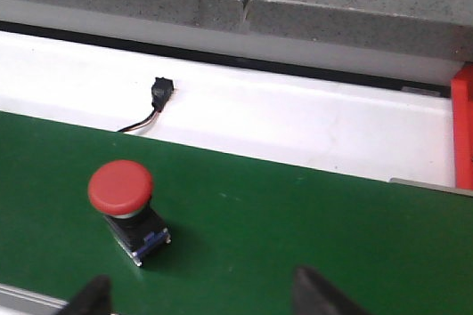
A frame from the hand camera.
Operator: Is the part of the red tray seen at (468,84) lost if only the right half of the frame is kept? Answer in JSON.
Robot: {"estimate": "no"}
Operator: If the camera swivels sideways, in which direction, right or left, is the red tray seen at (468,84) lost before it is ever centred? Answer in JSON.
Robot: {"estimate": "left"}
